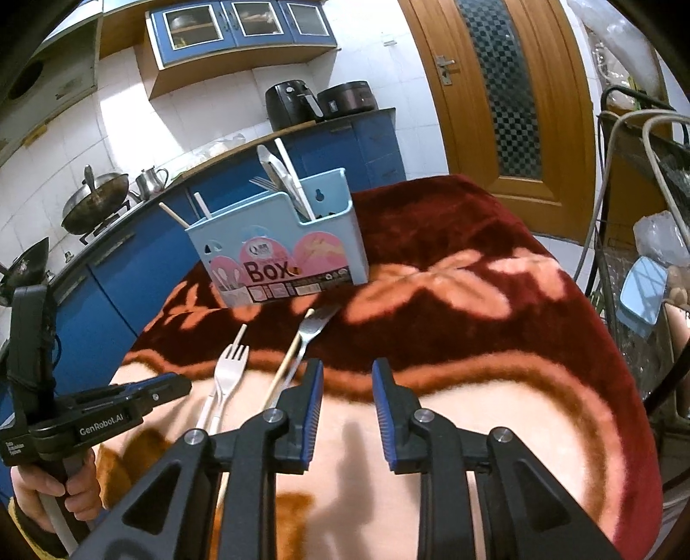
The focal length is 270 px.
**What's the distance from my viewpoint to pixel (154, 384)?**
Pixel (154, 384) sits about 15.5 cm away.

**For this image, is pixel (283, 90) less than 50 cm away from the camera? Yes or no?**
No.

**What distance is pixel (141, 356) from the camera at?**
Looks like 28.9 cm.

**Estimate the distance that separates pixel (446, 353) and pixel (161, 124).**
They're about 143.4 cm apart.

